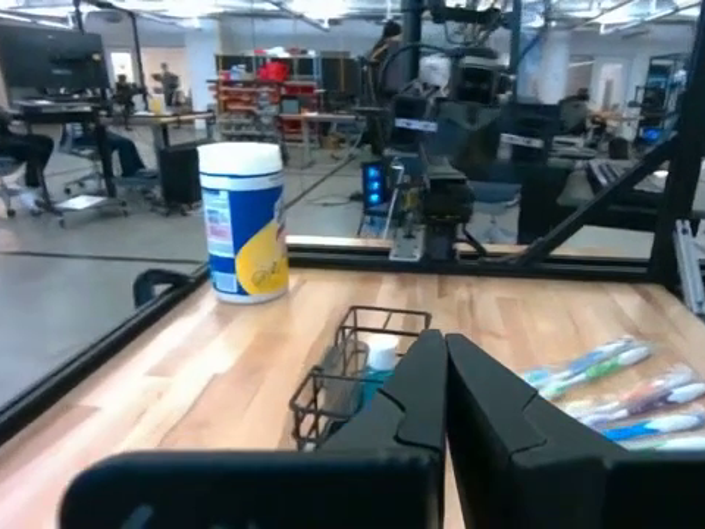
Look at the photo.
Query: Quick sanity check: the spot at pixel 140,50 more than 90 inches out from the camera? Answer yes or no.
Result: Yes
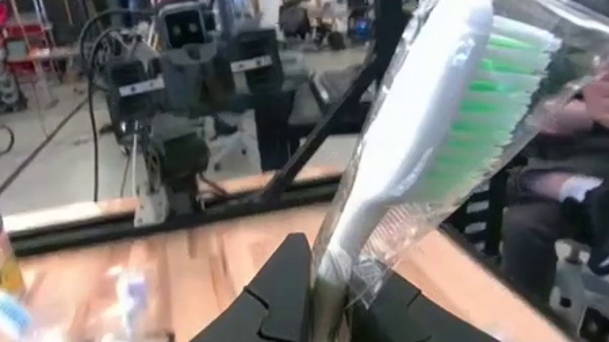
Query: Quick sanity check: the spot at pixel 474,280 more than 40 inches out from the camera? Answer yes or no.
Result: No
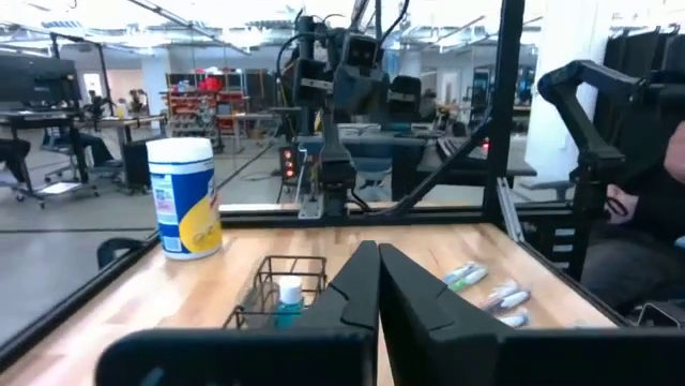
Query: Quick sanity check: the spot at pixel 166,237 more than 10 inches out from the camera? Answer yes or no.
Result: Yes
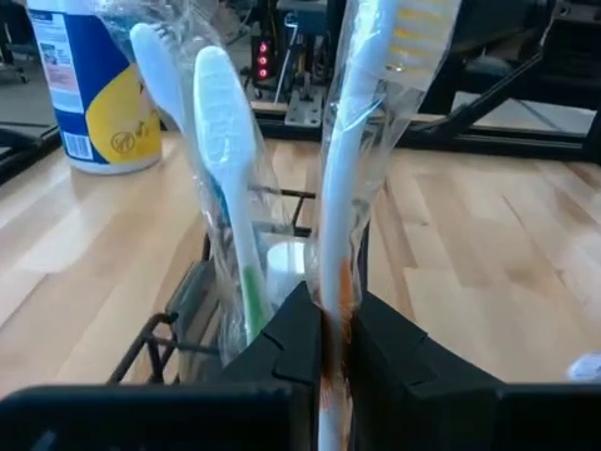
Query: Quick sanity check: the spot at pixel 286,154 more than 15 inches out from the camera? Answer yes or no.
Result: Yes
